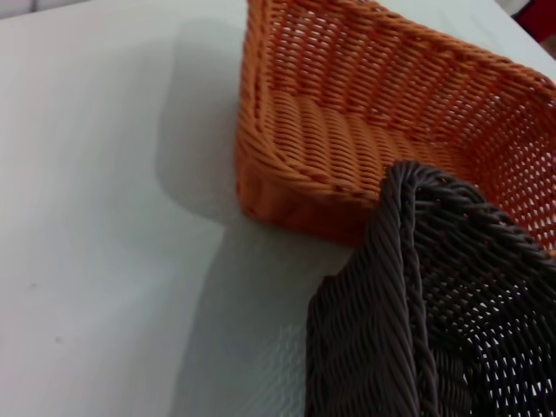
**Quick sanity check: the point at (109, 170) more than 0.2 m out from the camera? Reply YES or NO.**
YES

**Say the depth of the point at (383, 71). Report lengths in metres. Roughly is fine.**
Approx. 0.44 m

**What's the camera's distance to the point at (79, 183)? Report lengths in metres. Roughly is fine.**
Approx. 0.34 m

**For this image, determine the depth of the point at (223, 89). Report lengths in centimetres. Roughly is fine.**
Approx. 45 cm

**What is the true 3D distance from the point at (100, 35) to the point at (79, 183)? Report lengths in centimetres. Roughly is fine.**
Approx. 15 cm

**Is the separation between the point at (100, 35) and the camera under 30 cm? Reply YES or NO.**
NO

